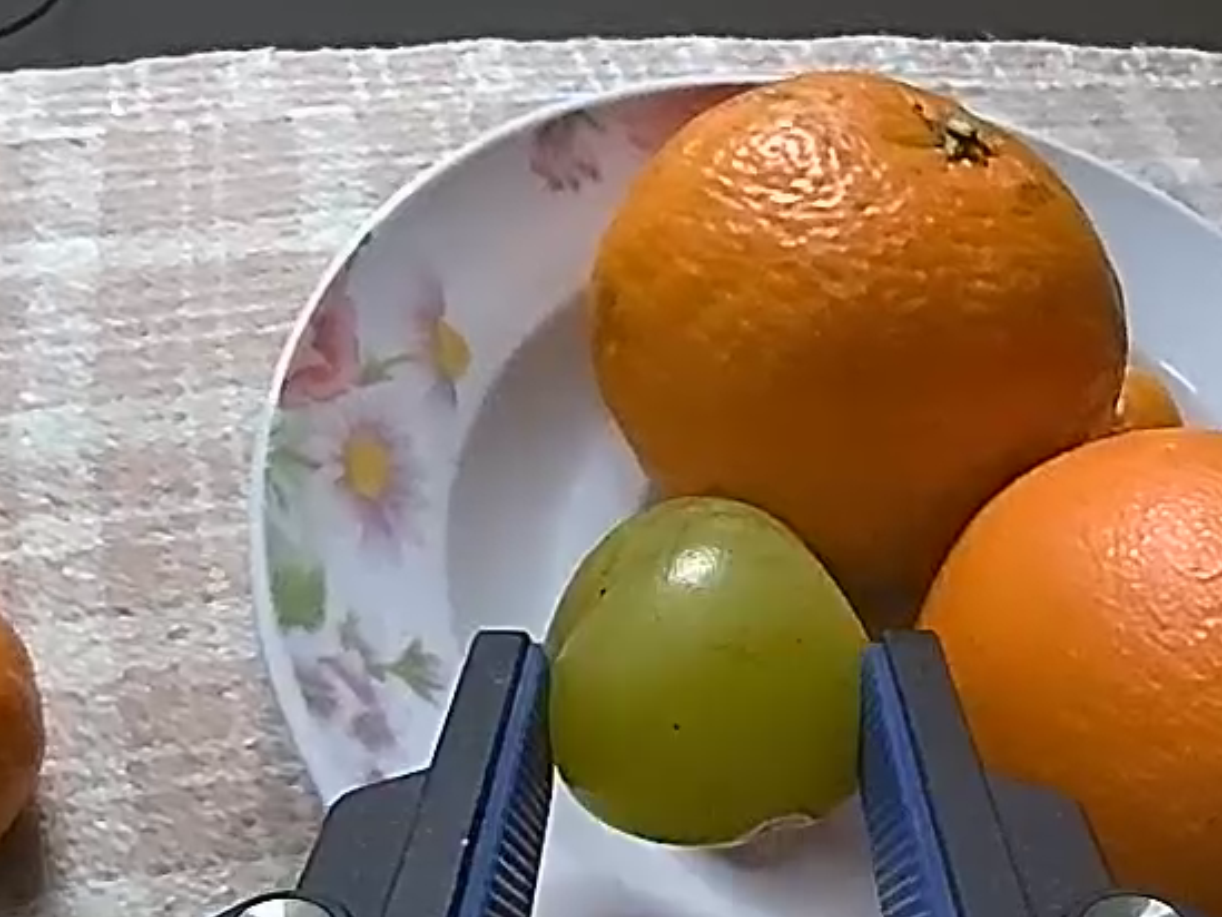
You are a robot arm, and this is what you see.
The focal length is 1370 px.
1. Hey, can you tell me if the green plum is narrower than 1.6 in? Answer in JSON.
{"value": true}
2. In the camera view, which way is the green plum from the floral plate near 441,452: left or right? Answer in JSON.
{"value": "right"}
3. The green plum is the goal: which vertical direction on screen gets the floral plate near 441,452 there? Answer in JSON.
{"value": "down"}
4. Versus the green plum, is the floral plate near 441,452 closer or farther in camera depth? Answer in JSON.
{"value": "farther"}
